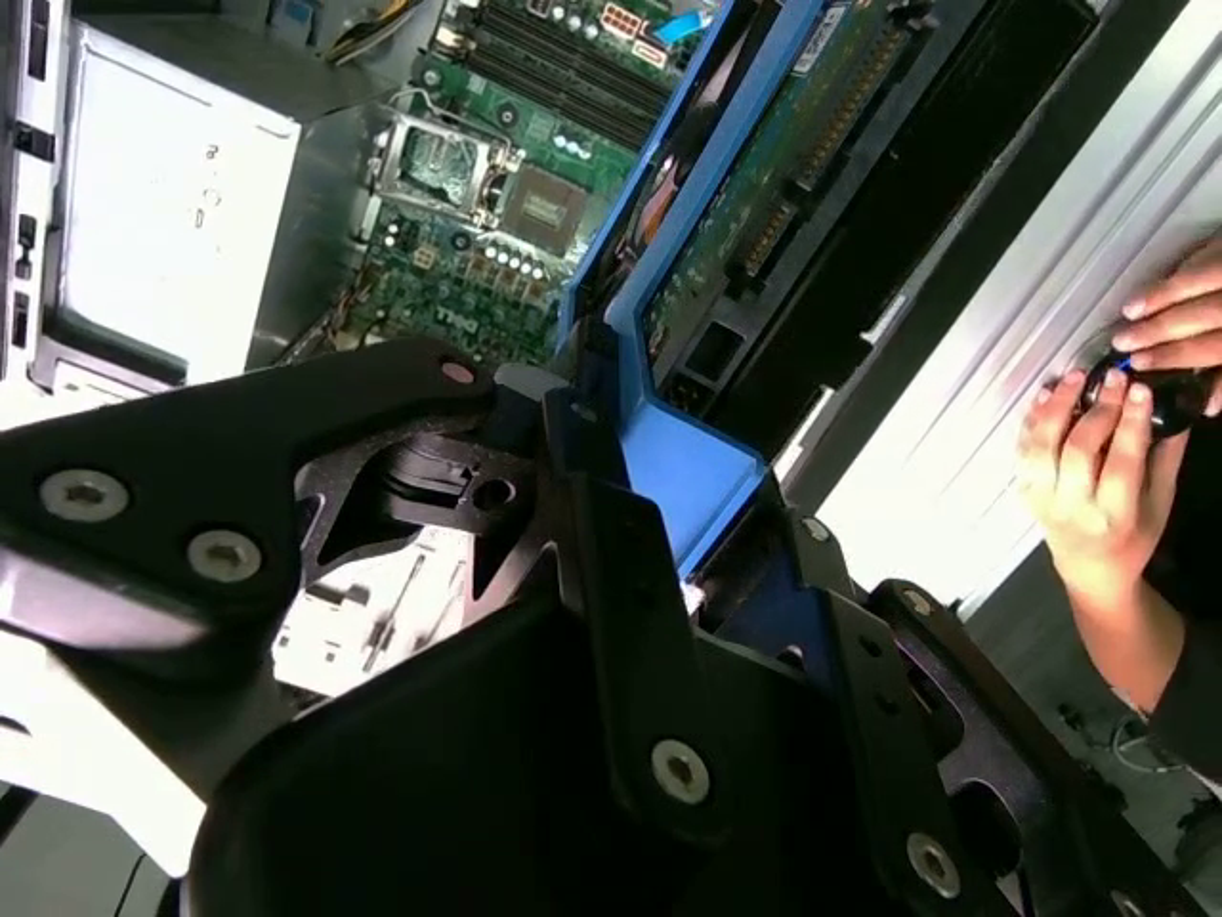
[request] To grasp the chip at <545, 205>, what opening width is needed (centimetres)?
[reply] The width of the chip at <545, 205> is 4.2 centimetres.
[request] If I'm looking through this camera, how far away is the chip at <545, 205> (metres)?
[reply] Looking through the camera, the chip at <545, 205> is about 0.427 metres away.
